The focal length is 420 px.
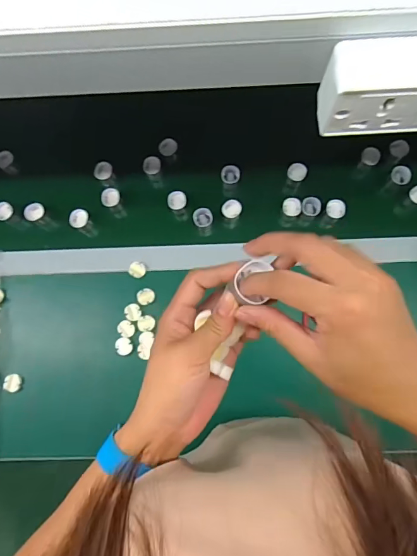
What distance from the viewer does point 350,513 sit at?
0.642ft

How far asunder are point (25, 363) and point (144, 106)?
18.56 inches

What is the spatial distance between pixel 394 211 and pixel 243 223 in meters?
0.278

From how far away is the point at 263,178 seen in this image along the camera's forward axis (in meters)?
0.740

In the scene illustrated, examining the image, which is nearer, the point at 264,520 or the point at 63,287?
the point at 264,520

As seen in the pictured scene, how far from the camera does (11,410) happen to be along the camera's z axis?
2.230 ft

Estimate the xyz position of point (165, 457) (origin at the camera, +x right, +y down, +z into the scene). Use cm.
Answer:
(-3.1, 12.8, 29.7)

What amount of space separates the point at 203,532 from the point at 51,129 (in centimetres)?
67.4

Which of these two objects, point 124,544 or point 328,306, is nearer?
point 124,544

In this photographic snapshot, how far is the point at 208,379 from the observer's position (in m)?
0.291

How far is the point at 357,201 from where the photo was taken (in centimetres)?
76.6

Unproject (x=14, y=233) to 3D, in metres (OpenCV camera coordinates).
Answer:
(-0.345, -0.079, 0.741)

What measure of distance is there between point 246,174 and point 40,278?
40.2 cm

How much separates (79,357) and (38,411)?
0.109 metres

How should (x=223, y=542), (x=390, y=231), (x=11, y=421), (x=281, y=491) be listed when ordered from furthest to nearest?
(x=390, y=231) > (x=11, y=421) > (x=281, y=491) > (x=223, y=542)

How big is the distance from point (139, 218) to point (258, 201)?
0.217 m

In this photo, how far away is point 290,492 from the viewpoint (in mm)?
212

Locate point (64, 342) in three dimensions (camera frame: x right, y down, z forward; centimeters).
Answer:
(-24.0, 10.7, 69.4)

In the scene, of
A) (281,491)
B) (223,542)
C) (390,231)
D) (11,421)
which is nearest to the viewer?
(223,542)

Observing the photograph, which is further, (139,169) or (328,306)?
(139,169)

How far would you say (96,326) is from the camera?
27.36 inches

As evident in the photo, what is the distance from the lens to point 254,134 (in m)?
0.729

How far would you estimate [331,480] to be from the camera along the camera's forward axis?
214 mm
